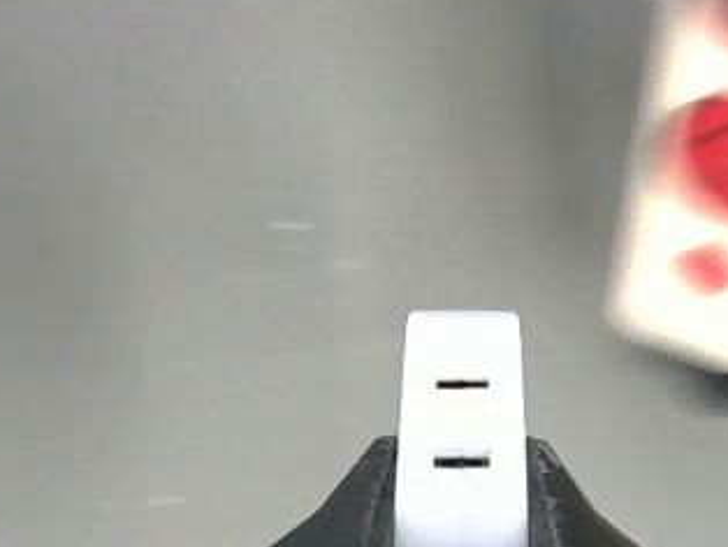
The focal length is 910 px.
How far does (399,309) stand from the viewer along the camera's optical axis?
0.988 ft

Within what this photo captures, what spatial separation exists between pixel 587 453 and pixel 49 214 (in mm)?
198

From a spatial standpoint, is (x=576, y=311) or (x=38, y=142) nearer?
(x=38, y=142)

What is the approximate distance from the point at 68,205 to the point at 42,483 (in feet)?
0.27

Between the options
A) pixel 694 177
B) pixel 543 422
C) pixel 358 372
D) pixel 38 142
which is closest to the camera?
pixel 694 177

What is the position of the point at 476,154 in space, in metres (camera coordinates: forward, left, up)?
(0.305, -0.038, 0.039)

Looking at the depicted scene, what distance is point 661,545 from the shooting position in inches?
13.33

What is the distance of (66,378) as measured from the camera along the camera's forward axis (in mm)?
273

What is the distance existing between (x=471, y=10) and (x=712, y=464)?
196 mm

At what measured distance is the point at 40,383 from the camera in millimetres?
271

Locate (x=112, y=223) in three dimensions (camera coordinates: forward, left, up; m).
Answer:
(0.274, 0.072, 0.014)

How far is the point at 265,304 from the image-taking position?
28.8 cm

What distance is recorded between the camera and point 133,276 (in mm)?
276

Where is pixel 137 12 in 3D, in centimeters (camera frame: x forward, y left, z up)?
(27.2, 6.4, 7.4)

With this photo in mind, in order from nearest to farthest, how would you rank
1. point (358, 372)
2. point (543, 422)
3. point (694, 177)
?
point (694, 177) → point (358, 372) → point (543, 422)

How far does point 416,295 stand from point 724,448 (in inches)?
5.75

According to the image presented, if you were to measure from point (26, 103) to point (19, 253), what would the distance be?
42 mm

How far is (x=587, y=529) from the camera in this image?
99 mm

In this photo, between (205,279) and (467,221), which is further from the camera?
(467,221)

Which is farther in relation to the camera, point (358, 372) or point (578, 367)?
point (578, 367)

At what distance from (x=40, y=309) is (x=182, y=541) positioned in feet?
0.27

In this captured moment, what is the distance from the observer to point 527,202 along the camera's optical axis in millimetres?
311

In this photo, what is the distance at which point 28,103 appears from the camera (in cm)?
26.6
